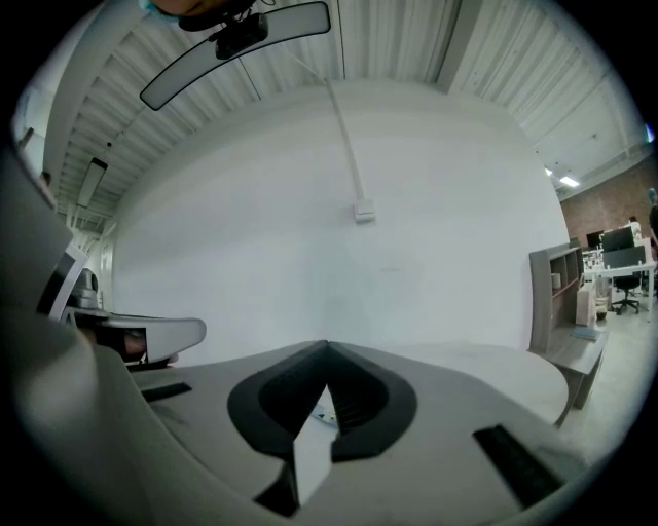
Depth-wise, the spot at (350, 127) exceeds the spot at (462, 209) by 0.092 m.
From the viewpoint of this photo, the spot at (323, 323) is 0.614 m away.
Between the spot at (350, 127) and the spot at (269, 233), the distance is 0.666 m.
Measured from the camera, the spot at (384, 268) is 0.589 m away.
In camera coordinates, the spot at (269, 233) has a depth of 0.666 m.
